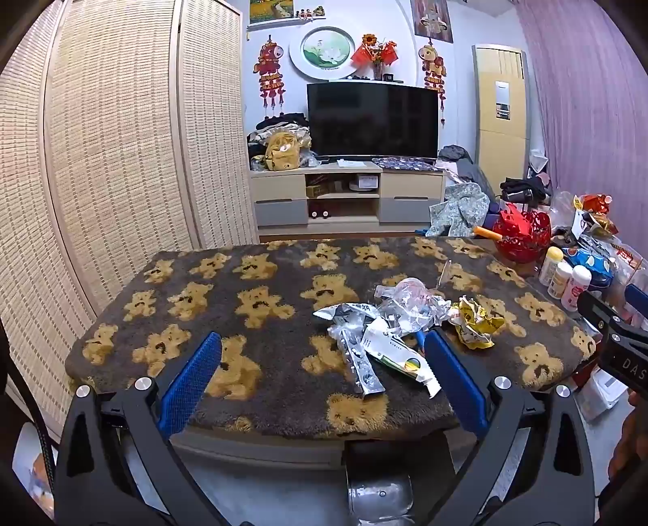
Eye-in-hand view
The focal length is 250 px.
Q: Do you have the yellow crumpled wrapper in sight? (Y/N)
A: Y
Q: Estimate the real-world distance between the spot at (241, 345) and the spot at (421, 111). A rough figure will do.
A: 210cm
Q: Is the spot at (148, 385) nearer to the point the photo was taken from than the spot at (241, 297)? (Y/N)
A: Y
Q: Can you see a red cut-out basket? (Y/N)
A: Y
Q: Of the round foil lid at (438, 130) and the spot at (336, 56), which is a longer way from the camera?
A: no round foil lid in view
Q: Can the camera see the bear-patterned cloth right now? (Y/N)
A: Y
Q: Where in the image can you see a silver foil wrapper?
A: (359, 364)
